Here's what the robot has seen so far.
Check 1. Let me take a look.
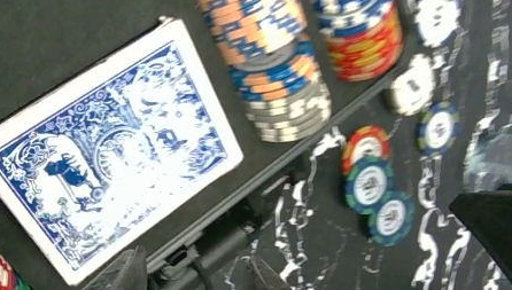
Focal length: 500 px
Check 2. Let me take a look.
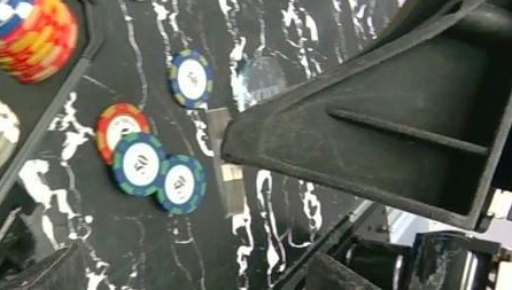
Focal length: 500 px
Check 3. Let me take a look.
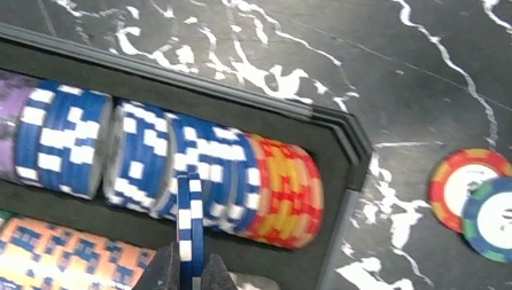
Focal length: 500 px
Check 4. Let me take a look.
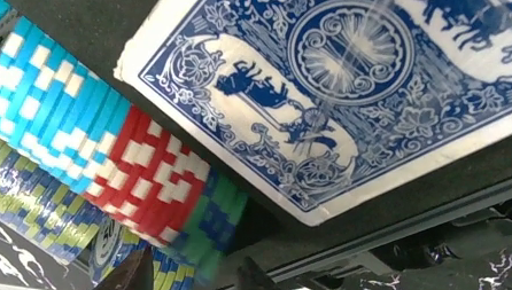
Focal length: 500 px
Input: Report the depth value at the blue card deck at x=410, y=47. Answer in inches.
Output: Roughly 3.6 in from the viewpoint.
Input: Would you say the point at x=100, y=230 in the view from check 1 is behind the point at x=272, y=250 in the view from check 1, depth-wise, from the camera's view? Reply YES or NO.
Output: NO.
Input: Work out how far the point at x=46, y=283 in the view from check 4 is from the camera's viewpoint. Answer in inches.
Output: That's 14.8 in.
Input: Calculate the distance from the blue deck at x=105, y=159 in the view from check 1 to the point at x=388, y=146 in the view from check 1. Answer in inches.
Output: 9.0 in or so.
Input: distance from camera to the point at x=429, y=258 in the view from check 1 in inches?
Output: That's 16.1 in.
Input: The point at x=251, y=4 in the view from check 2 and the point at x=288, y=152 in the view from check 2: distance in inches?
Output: Straight line: 10.5 in.
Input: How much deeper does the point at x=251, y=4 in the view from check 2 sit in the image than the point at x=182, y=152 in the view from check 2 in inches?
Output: by 2.5 in
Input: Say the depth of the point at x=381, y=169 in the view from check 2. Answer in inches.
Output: Its depth is about 6.6 in.
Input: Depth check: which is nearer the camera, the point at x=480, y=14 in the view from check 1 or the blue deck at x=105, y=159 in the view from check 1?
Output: The blue deck at x=105, y=159 in the view from check 1 is nearer.
